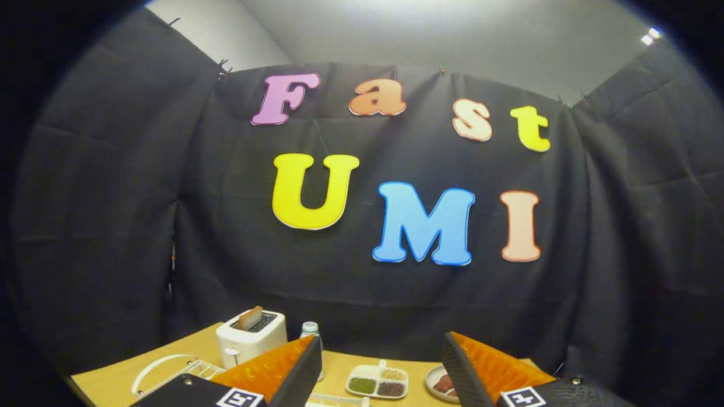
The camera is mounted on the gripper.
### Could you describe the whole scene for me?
Black fabric hangs behind a light wooden table, with big colourful letters on it spelling "Fast UMI". On the table are a white toaster with bread sticking out, a bottle, a divided dish holding different foods, and a plate with something reddish-brown on it. Two orange and black gripper fingers reach in from the bottom of the view.

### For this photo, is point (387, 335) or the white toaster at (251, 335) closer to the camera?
white toaster at (251, 335)

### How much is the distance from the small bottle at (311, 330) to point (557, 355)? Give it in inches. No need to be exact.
37

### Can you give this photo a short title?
Gripper view of a tabletop kitchen setup

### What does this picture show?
It shows a wide-angle view past two orange gripper fingers toward a table with a toaster and food dishes, in front of a black curtain decorated with colourful letters.

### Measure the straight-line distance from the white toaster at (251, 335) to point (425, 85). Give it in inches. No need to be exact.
47

